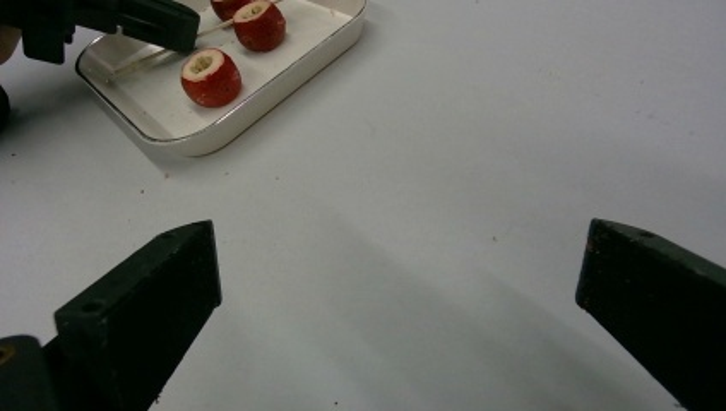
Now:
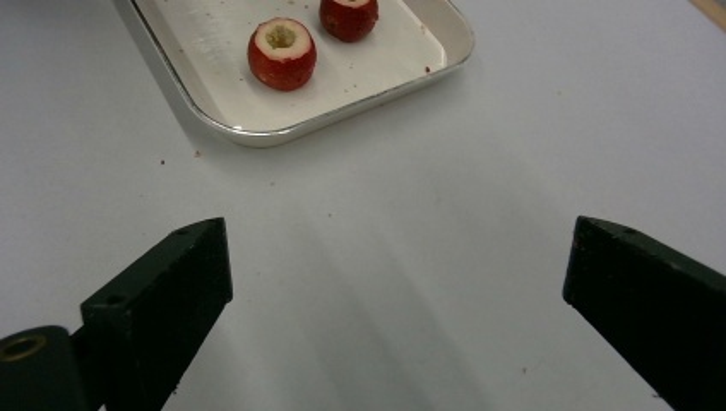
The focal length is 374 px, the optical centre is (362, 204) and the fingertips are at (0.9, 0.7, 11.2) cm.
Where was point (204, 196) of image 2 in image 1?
[177, 204]
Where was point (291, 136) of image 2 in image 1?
[228, 129]
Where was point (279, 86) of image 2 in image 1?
[216, 101]
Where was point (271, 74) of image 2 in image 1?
[203, 94]
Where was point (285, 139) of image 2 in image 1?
[229, 137]
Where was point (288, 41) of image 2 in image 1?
[207, 63]
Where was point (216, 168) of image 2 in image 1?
[182, 181]
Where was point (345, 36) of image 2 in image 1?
[262, 46]
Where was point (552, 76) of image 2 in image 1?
out of view
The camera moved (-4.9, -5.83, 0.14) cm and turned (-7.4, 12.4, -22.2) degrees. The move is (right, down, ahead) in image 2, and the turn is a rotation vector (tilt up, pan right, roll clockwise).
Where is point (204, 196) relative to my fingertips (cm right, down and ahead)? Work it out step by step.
Match in image 1: (177, 204)
Lens distortion: small
With the camera's turn undone = (177, 204) rotated by (7.4, -12.4, 22.2) degrees = (85, 53)
Disparity in y = 53 - 196 = -143 px
Pixels from centre = 53 - 204 = -151 px
Depth = (focal length * move down - pixels from centre * move ahead) / disparity = (374 * (-5.83) - (-151) * 0.14) / (-143) = (-2180.42 - (-21.14)) / (-143) = -2159.28 / (-143) = 15.1 cm
Right of the camera = (x - centre x) * depth / focal length = (204 - 362) * 15.1 / 374 = -6.4 cm
Down from the camera = (y - centre y) * depth / focal length = (196 - 204) * 15.1 / 374 = -0.3 cm
Offset = (right, down, depth) - fingertips = (-6.4, -0.3, 15.1) - (0.9, 0.7, 11.2) = (-7.3, -1.0, 3.9) cm
Between the fingers? no
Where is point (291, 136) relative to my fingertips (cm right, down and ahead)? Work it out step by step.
Match in image 1: (228, 129)
Lens distortion: small
With the camera's turn undone = (228, 129) rotated by (7.4, -12.4, 22.2) degrees = (177, -2)
Disparity in y = -2 - 136 = -138 px
Pixels from centre = -2 - 204 = -206 px
Depth = (focal length * move down - pixels from centre * move ahead) / disparity = (374 * (-5.83) - (-206) * 0.14) / (-138) = (-2180.42 - (-28.84)) / (-138) = -2151.58 / (-138) = 15.6 cm
Right of the camera = (x - centre x) * depth / focal length = (291 - 362) * 15.6 / 374 = -3.0 cm
Down from the camera = (y - centre y) * depth / focal length = (136 - 204) * 15.6 / 374 = -2.8 cm
Offset = (right, down, depth) - fingertips = (-3.0, -2.8, 15.6) - (0.9, 0.7, 11.2) = (-3.9, -3.5, 4.4) cm
Between the fingers? no
